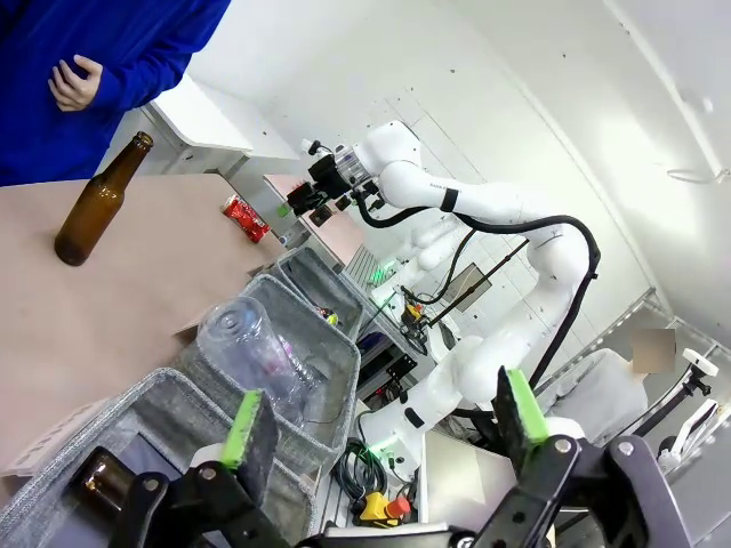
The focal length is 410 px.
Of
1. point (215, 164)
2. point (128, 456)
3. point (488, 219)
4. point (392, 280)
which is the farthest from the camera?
point (392, 280)

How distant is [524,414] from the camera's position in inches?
4.34

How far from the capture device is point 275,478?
0.397 m

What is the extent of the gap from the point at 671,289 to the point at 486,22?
2437mm

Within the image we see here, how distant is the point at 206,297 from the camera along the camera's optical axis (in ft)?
2.149

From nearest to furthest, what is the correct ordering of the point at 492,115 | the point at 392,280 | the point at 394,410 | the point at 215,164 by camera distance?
1. the point at 394,410
2. the point at 215,164
3. the point at 392,280
4. the point at 492,115

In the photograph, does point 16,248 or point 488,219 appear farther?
point 488,219

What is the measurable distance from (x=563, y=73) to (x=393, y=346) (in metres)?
1.917

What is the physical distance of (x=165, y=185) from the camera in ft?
2.588

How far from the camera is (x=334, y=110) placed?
2937 millimetres

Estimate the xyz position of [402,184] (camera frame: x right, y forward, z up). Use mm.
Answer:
(72, 790, 187)

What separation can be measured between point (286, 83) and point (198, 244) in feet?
8.484

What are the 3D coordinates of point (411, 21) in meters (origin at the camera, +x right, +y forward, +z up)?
(0.339, 2.624, 1.906)

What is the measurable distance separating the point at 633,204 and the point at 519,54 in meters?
1.299

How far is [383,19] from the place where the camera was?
2.652 meters

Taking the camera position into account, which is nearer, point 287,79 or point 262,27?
point 262,27

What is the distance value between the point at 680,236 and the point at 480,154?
1.540 metres

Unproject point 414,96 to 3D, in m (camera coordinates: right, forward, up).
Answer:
(0.353, 2.810, 1.341)

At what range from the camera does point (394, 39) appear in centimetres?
269.2

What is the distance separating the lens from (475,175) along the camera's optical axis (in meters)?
2.922

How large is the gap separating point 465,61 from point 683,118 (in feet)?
5.487

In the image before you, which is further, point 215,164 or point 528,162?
point 528,162

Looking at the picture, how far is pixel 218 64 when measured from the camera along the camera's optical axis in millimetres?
2273
